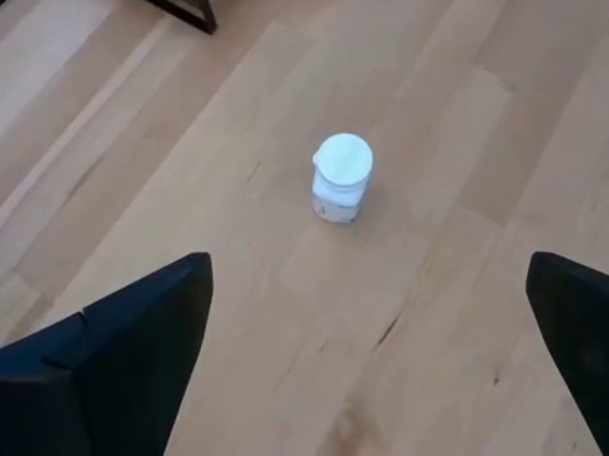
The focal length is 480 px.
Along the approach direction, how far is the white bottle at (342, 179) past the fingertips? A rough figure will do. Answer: About 213 millimetres along the axis.
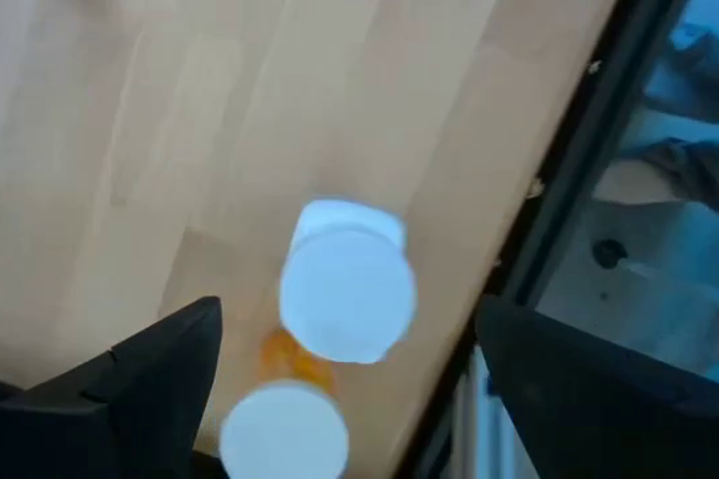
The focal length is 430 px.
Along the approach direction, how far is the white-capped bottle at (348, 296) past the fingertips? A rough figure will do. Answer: About 14 millimetres along the axis.
